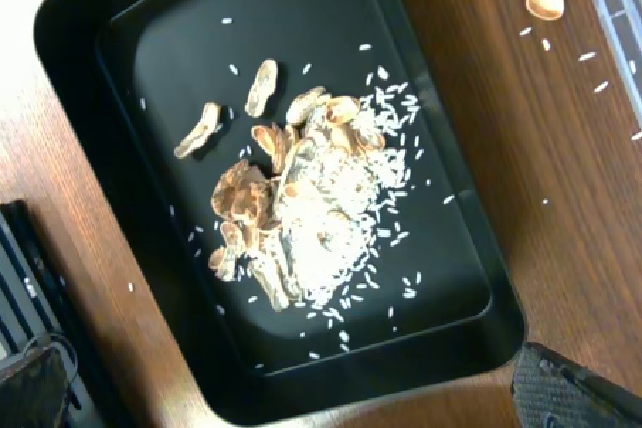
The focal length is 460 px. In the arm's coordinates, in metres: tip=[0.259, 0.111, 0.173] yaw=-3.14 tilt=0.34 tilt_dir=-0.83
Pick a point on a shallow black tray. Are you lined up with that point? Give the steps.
Shallow black tray: at (133, 41)
Spot straight below the gripper: (365, 206)
Gap right in the image ≈ -0.144 m
Gap up in the image ≈ 0.093 m
Image right, in the arm's axes = (cos(yaw), sin(yaw)) = (cos(-3.14), sin(-3.14)) = (-1.000, -0.002)
Image up, in the arm's axes = (-sin(yaw), cos(yaw)) = (0.002, -1.000)
Move = gap right × image right + gap up × image up = -0.144 × (-1.000, -0.002) + 0.093 × (0.002, -1.000) = (0.144, -0.093) m
New position = tip + move = (0.259, 0.111) + (0.144, -0.093) = (0.403, 0.018) m
Distance to move = √(0.144² + (-0.093)²) = 0.171 m
Lined up (within 0.02 m)? 0.171 ≥ 0.02, so no
